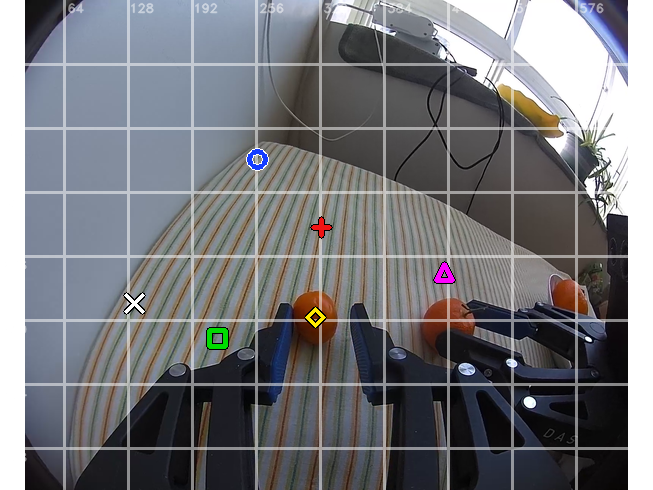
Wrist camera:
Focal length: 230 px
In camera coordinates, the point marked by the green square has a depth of 4.1 inches.
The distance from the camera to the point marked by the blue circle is 8.5 inches.
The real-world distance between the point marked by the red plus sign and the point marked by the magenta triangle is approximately 4.5 inches.
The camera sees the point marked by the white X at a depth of 3.9 inches.
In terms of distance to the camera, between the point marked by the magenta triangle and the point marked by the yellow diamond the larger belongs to the point marked by the magenta triangle.
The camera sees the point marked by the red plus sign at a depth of 6.9 inches.
